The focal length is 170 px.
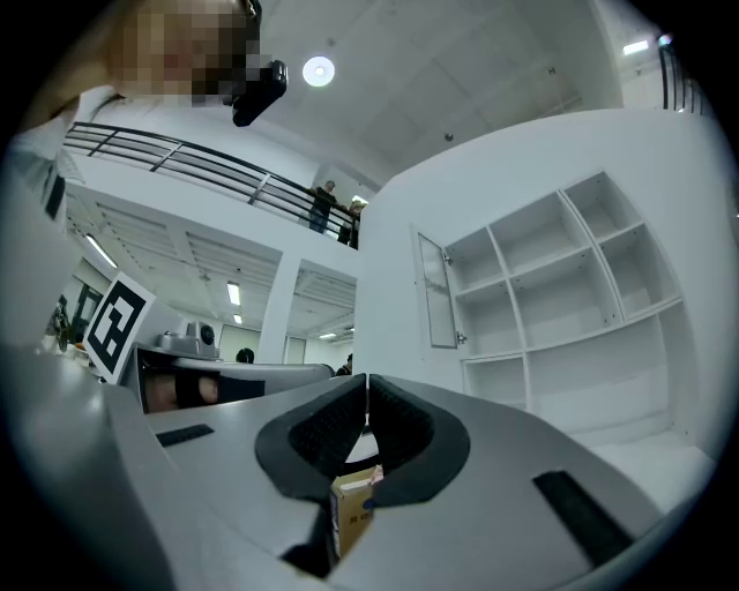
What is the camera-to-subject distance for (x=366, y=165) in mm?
3121

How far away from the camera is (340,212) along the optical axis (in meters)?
2.988

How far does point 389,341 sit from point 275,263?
6.041 feet

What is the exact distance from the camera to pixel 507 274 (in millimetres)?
655

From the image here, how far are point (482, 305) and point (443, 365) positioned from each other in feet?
1.684

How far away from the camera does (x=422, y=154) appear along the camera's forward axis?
3.180 meters

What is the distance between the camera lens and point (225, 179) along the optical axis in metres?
1.621

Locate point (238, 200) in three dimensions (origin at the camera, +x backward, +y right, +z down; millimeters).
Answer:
(-1653, -1589, -1115)

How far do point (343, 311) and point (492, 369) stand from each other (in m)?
3.214

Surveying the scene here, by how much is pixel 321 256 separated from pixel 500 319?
1.850m

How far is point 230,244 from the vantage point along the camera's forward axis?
61.67 inches

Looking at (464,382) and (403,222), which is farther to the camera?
(403,222)

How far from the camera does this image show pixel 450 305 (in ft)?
2.622

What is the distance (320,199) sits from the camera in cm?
260.7

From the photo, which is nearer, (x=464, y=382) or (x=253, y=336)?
(x=464, y=382)

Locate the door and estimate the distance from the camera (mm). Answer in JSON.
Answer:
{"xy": [437, 289], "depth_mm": 763}

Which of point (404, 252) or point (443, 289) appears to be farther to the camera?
point (404, 252)

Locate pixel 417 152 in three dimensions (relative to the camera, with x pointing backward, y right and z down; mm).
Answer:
(-3176, 1026, -3092)
